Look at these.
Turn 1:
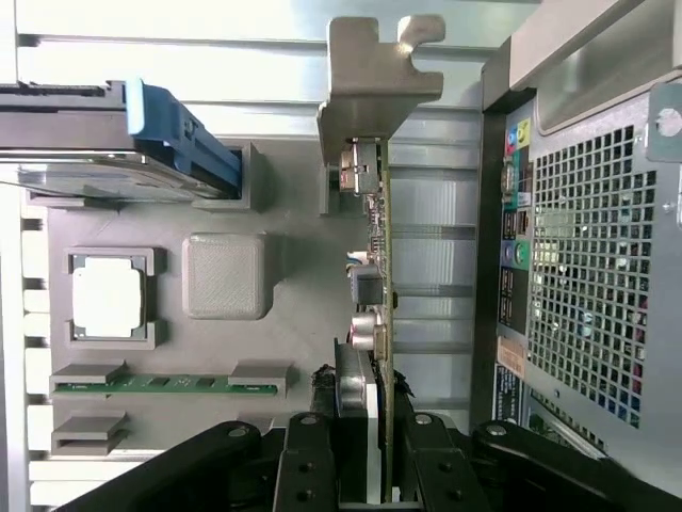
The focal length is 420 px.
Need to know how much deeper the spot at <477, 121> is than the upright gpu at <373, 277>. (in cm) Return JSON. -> {"estimate_cm": 14.9}
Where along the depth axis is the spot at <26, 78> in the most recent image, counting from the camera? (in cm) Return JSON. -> {"estimate_cm": 27.6}
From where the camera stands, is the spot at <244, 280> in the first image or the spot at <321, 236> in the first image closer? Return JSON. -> {"estimate": "spot at <244, 280> in the first image"}
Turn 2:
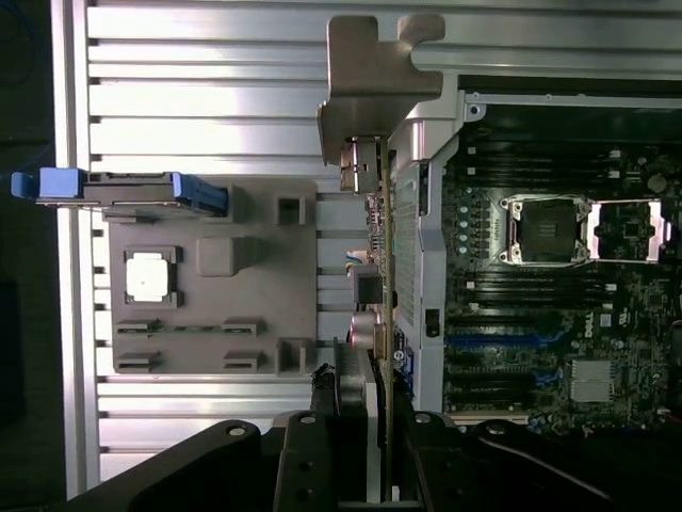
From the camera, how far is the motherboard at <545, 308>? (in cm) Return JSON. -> {"estimate_cm": 43.9}
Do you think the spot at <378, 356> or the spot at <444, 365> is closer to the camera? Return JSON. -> {"estimate": "spot at <378, 356>"}
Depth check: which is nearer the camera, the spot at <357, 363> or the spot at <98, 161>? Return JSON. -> {"estimate": "spot at <357, 363>"}
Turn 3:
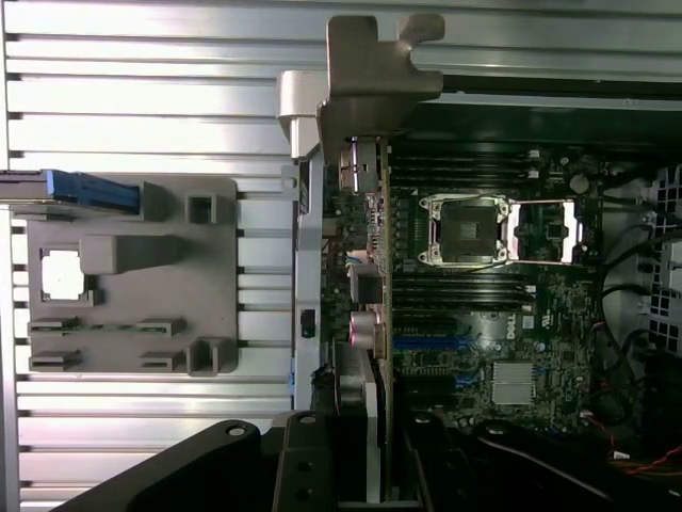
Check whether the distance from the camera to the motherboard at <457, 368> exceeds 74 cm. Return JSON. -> {"estimate": false}
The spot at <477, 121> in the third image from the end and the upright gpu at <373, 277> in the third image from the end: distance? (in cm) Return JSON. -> {"estimate_cm": 19.8}
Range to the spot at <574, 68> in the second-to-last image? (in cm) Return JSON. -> {"estimate_cm": 44.9}
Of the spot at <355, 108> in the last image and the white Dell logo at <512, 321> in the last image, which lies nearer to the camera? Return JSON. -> {"estimate": "spot at <355, 108> in the last image"}
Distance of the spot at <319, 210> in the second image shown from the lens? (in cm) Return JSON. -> {"estimate_cm": 45.1}
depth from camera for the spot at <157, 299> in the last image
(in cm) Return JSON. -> {"estimate_cm": 44.5}
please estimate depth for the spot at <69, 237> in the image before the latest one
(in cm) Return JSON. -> {"estimate_cm": 44.5}
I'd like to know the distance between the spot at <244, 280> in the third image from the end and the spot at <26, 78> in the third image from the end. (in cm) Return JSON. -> {"estimate_cm": 25.9}
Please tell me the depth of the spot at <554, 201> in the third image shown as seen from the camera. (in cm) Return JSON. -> {"estimate_cm": 39.2}
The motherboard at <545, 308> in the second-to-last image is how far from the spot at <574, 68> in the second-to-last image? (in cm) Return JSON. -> {"estimate_cm": 26.1}
